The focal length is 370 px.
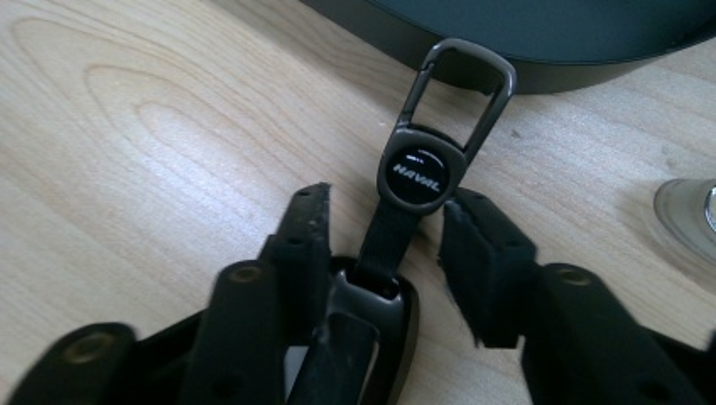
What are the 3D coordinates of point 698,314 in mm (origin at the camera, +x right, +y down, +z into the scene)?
(105, 35, 113)

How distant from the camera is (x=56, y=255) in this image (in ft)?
0.410

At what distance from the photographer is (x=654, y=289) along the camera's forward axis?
0.113 m

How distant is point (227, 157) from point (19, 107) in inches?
2.90

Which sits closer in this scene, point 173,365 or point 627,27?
point 173,365

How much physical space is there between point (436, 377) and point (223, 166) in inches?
3.85

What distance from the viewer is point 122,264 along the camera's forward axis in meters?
0.124

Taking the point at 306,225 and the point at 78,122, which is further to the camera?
the point at 78,122

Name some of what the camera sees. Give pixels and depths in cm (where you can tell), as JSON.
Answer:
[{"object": "black oval tray", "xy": [541, 51]}, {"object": "round badge marked HAVAL", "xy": [416, 174], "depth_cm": 9.1}, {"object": "grey metal carabiner clip", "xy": [460, 90], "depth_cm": 11.3}]

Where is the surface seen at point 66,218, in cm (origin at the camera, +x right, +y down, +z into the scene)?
(-9.9, 0.6, 12.4)

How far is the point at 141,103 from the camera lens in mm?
120

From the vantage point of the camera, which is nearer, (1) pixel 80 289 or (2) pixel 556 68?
(2) pixel 556 68

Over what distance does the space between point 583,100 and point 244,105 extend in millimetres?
106

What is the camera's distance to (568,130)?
11.2cm

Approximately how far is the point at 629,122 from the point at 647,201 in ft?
0.082

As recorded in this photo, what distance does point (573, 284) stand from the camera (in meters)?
0.065

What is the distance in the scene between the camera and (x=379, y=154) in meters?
0.117

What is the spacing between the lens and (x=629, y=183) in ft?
0.367
